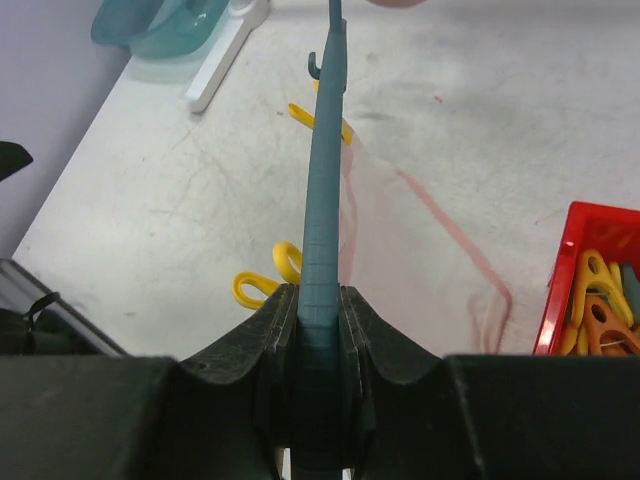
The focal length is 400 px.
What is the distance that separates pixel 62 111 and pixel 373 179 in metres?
0.579

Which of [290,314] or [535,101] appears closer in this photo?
[290,314]

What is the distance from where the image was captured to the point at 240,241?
17.81 inches

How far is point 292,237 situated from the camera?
16.70 inches

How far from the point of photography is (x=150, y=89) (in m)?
0.641

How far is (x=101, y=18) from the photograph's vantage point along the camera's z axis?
25.50 inches

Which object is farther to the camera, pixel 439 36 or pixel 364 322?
pixel 439 36

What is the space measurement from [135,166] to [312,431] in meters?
0.583

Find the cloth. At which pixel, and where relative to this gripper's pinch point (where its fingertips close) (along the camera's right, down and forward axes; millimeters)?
[400, 230], offset (81, -27, 225)

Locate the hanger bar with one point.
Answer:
(325, 191)

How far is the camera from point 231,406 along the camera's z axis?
0.048m

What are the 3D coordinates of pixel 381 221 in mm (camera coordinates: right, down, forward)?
(62, -17, 384)

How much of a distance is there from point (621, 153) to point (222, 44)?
50.3cm

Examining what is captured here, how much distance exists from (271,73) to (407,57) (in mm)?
187

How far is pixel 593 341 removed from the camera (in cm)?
25.4

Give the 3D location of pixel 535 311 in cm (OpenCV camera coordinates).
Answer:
(16.9, 5.7, 30.4)

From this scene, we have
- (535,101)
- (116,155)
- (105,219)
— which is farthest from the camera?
(116,155)

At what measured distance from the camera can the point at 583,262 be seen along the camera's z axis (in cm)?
27.3

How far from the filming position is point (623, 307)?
0.254 metres
